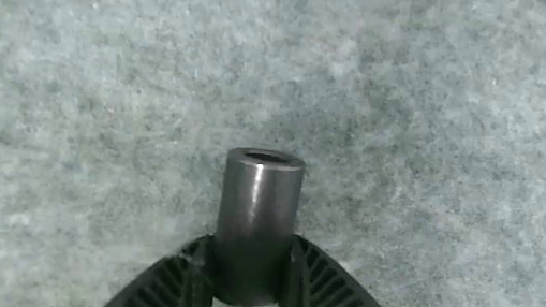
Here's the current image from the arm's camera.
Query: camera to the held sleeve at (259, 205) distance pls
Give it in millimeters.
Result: 115 millimeters
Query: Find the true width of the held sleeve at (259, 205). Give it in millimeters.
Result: 20 millimeters
